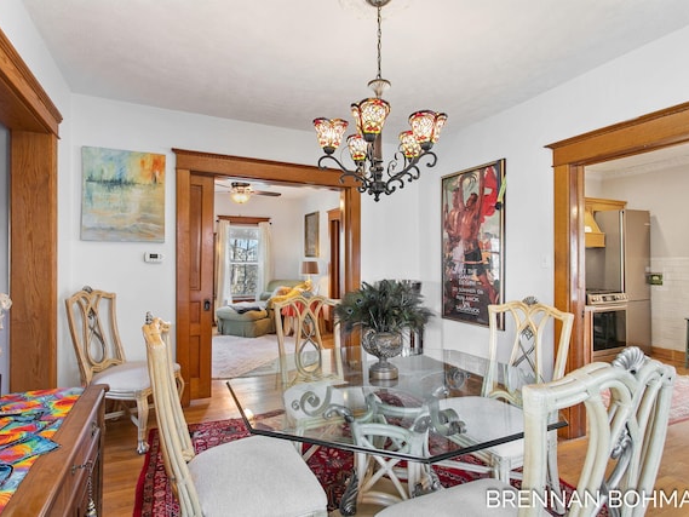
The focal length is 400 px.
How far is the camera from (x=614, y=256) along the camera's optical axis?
542 centimetres

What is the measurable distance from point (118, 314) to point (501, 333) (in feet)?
10.8

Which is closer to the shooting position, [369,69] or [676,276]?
[369,69]

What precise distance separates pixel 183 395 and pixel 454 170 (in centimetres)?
337

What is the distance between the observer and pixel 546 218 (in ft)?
10.4

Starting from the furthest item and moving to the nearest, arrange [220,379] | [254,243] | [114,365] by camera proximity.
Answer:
[254,243]
[220,379]
[114,365]

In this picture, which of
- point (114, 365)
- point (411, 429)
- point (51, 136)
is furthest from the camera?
point (114, 365)

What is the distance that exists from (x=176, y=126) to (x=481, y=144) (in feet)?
9.17

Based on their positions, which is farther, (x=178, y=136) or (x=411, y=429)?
(x=178, y=136)

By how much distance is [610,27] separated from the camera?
7.45 ft

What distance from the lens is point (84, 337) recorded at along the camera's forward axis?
2885mm

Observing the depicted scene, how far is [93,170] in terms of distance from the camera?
124 inches

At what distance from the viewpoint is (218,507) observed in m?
1.35

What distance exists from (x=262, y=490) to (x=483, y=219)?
119 inches

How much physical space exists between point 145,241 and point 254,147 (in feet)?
4.33

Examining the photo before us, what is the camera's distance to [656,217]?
5.61m

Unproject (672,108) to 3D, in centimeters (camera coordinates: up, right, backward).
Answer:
(88, 191, -236)

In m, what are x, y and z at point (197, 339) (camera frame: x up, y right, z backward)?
(-0.74, -1.34, -3.58)

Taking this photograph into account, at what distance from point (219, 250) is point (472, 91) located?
20.7 feet

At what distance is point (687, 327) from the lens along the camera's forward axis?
4966 millimetres

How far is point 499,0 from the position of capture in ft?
6.63

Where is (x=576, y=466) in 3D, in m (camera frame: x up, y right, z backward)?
(-1.32, 1.47, -2.55)

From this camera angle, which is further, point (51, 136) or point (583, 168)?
point (583, 168)
